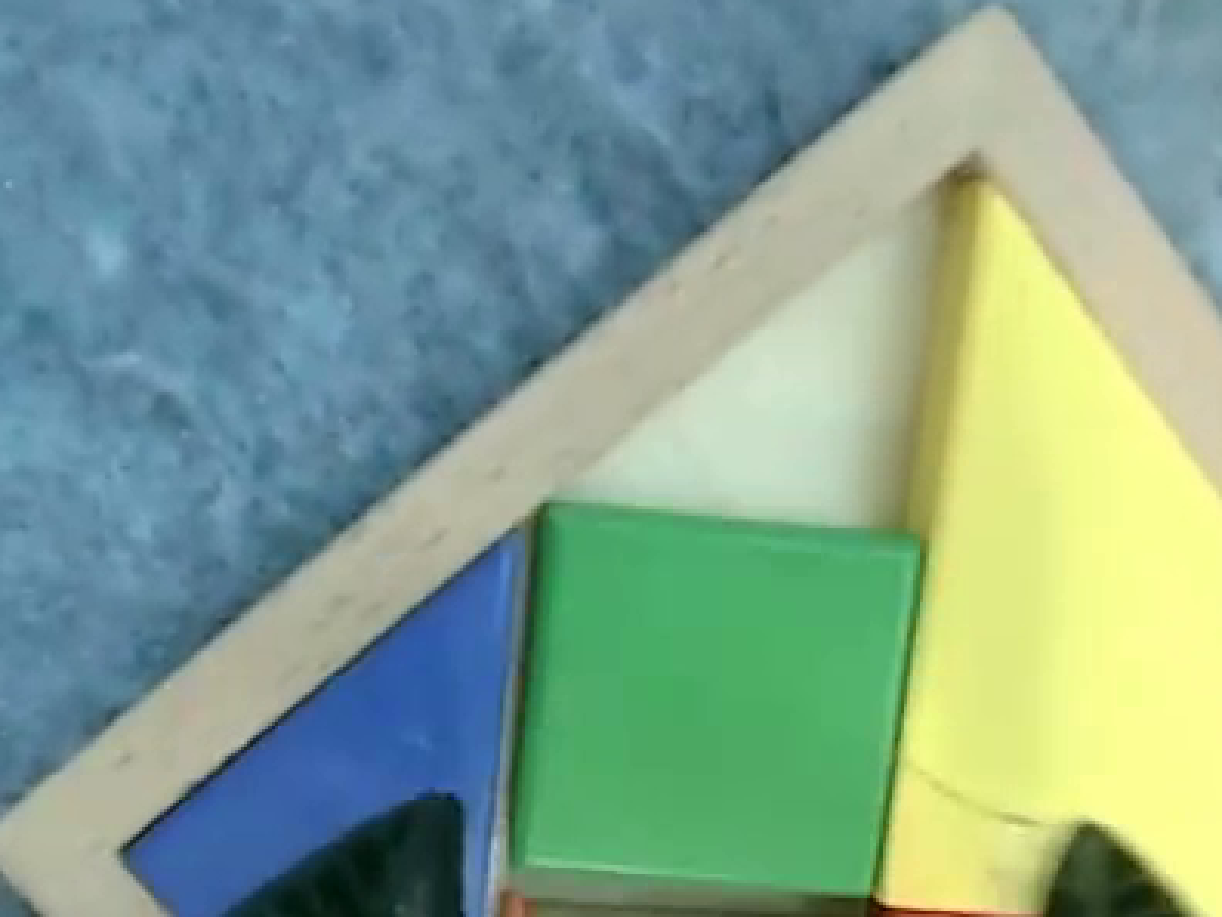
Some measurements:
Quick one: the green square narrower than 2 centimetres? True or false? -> false
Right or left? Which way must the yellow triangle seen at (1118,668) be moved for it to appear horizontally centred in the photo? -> left
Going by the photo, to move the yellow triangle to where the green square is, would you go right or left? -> left
